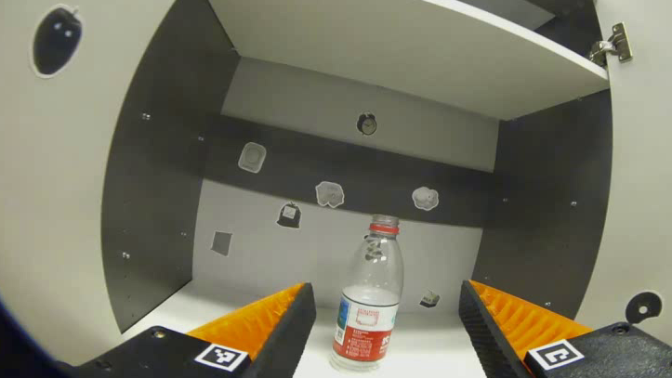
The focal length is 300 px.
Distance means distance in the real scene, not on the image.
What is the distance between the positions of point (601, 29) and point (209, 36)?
1.668 ft

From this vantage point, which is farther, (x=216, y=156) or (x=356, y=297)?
(x=216, y=156)

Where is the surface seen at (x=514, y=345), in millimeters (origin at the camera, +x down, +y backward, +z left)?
(69, -80, -59)

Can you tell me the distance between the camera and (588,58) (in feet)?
0.804

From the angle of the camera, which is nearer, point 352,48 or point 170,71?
point 170,71

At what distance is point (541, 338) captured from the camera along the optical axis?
3.09 inches

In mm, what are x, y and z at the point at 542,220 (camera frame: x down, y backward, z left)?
(62, -340, -280)

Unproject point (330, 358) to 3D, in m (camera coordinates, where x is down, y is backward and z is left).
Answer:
(0.254, -0.333, 0.019)

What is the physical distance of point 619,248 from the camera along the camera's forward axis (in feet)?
0.631

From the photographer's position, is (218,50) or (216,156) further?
(216,156)

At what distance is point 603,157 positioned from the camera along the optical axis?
23.5cm

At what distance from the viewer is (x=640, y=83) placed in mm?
166

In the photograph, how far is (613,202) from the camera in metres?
0.212

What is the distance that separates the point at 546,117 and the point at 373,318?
398mm

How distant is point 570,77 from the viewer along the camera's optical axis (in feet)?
0.830

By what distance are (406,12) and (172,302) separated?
0.523 m

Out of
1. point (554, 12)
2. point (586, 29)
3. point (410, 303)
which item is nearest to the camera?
point (586, 29)

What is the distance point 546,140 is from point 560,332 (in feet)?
1.263

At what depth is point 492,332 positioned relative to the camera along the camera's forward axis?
0.093m

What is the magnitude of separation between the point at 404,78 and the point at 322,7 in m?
0.193

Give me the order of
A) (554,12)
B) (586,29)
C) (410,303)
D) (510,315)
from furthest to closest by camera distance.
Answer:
(410,303) → (554,12) → (586,29) → (510,315)

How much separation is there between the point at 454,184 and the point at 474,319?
1.293 ft

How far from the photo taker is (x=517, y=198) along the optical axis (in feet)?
1.337
